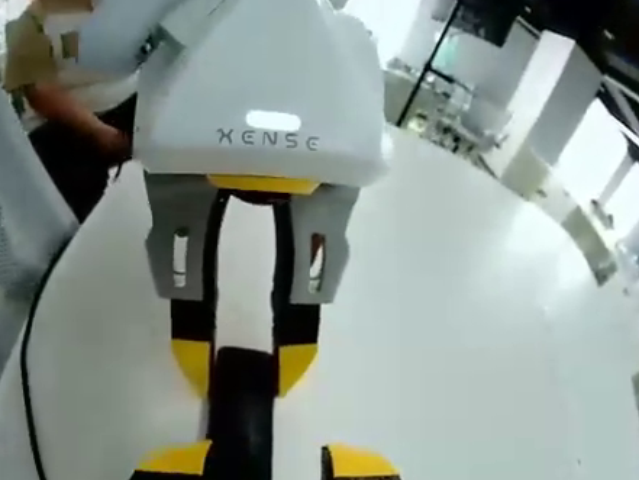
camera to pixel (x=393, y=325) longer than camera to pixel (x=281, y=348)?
Yes
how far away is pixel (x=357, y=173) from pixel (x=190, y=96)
0.038 metres
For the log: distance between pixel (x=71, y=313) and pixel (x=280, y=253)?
0.163 metres
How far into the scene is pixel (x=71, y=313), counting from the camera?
0.161 metres
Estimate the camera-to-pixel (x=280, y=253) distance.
0.143 metres
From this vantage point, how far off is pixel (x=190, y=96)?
0.052 metres
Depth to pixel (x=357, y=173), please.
0.067 metres
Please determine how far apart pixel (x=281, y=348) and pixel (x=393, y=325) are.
0.134 metres
